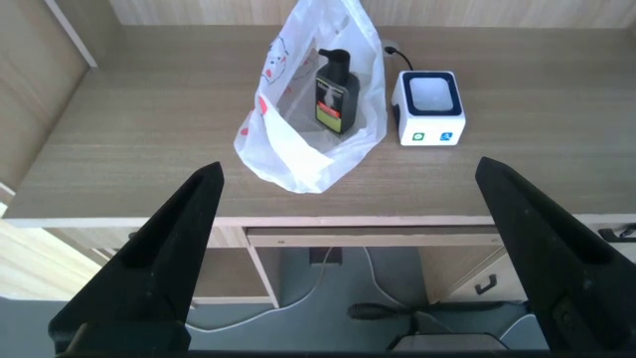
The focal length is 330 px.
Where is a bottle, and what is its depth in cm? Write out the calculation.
Position in the image: (335, 94)
Opposite edges: (337, 49), (337, 134)
Size in the image = 134 - 49 = 85 px
Actual size: about 12.8 cm
Distance from the camera = focal length * actual size / size in the image = 330 * 12.8 / 85 = 49.7 cm
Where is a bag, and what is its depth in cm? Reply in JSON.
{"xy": [298, 149], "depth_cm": 39.5}
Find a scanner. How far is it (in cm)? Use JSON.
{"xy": [430, 107], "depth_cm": 47.9}
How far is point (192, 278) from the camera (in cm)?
10.1
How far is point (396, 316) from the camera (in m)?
1.00
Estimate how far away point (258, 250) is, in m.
0.64
